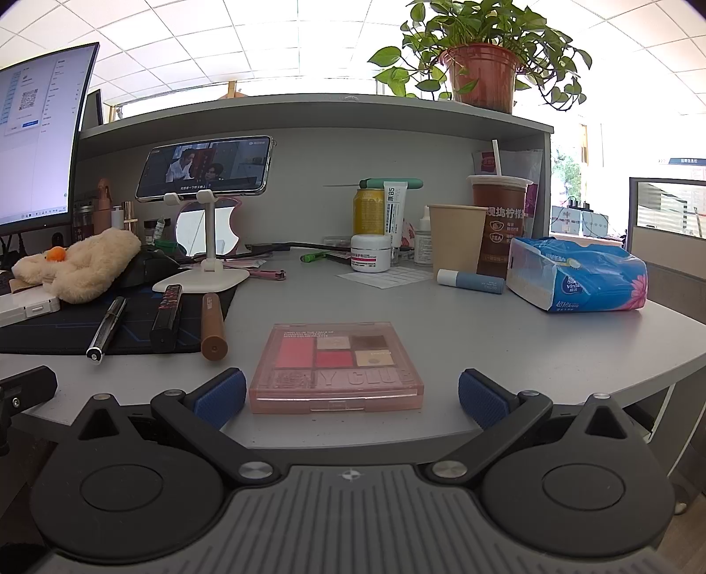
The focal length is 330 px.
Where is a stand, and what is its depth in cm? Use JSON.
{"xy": [209, 277], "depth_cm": 36.0}
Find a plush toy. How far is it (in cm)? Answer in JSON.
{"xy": [77, 273], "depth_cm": 26.1}
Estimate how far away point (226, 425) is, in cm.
12.9
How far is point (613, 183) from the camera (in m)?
3.094
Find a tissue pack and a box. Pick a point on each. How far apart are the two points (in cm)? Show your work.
Tissue pack: at (560, 276), depth ≈ 25.6 cm
Box: at (327, 365), depth ≈ 16.4 cm
Difference across the image ≈ 20.9 cm
Depth difference = 25.6 − 16.4 = 9.2 cm
Straight-line distance = √(difference across the image² + depth difference²) = √(20.9² + 9.2²) = 22.8 cm
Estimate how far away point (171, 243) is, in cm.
54.7
